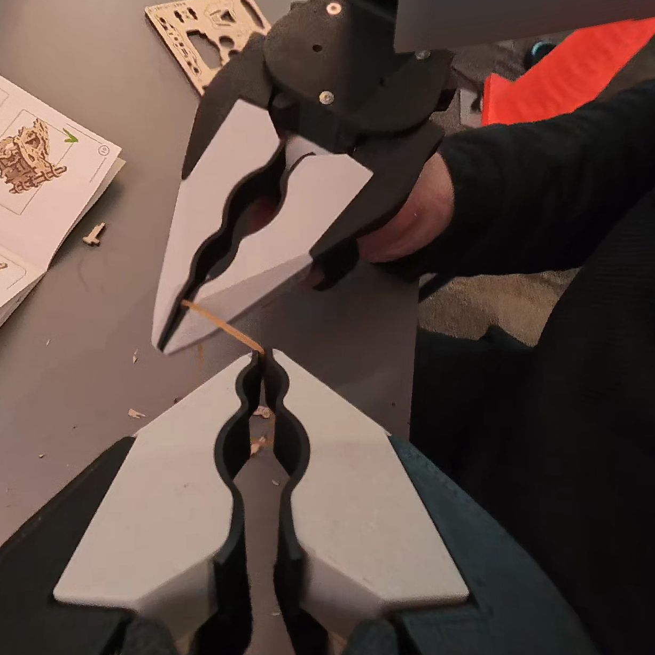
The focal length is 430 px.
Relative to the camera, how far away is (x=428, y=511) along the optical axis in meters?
0.076

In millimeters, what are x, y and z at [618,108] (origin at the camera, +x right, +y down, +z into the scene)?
(185, -134, 347)

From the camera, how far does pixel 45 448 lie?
20.0 cm

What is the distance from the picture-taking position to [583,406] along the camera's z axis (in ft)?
0.797

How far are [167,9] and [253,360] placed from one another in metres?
0.341

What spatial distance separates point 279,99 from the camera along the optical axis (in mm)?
185

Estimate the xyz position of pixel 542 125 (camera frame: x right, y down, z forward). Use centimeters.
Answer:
(13.4, -12.3, 33.5)

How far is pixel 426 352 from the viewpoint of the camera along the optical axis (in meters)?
0.375

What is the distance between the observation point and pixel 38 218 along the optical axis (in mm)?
239

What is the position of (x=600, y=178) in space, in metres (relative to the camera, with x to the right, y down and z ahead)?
(0.172, -0.089, 0.335)

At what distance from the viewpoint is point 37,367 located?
215 mm

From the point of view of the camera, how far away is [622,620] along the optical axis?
0.196m

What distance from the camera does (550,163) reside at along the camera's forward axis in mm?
321
